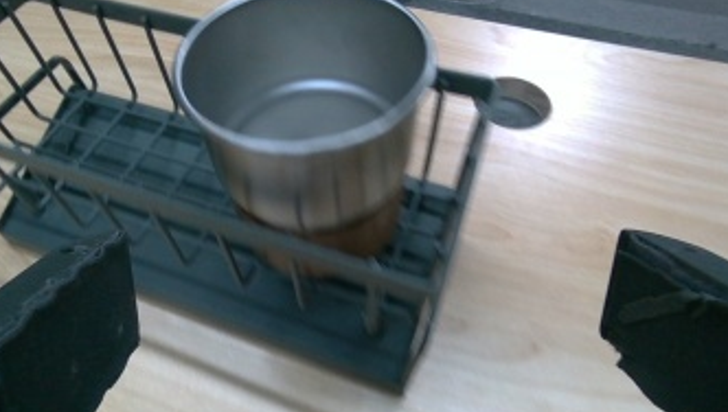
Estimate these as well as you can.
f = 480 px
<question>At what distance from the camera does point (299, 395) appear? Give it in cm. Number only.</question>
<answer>21.1</answer>
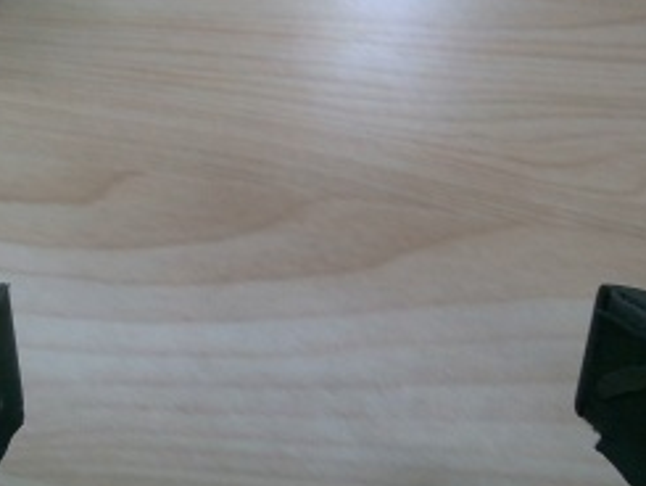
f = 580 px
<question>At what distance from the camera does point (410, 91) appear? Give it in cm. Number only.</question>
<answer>18.9</answer>
